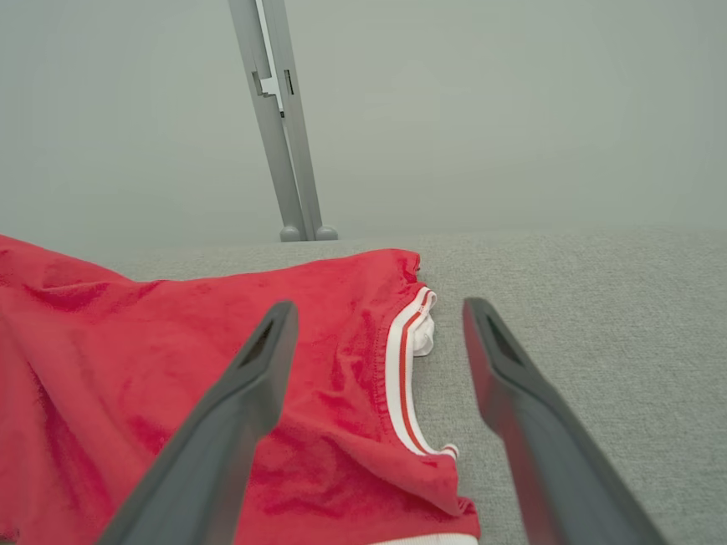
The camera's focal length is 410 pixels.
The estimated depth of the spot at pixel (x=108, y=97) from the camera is 67.7 cm.
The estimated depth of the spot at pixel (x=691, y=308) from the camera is 28.8 cm.
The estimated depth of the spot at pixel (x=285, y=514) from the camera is 18.7 cm.
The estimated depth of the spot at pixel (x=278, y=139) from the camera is 69.4 cm.
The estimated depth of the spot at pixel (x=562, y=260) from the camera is 35.7 cm.
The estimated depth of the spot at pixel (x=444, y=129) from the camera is 64.7 cm.
